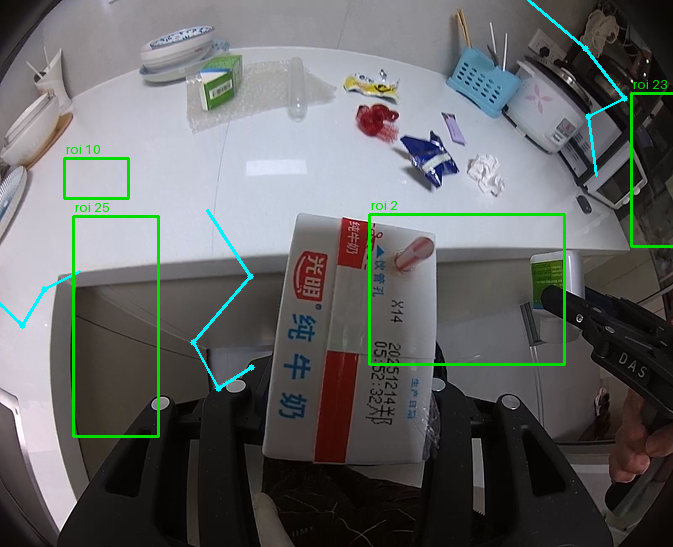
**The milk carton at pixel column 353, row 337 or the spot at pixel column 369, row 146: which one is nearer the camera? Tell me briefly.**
I'd say the milk carton at pixel column 353, row 337.

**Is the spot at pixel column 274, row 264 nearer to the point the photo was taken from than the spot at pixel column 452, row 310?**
yep

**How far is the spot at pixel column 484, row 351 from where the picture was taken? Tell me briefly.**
The depth is 114.2 centimeters.

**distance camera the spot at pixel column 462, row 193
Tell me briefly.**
Looks like 29.8 centimeters.

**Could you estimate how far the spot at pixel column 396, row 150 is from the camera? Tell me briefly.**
Roughly 30.4 centimeters from the viewpoint.

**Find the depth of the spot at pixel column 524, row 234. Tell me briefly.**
30.2 centimeters from the camera.

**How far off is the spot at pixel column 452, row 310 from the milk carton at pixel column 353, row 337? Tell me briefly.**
Approximately 78.8 centimeters.

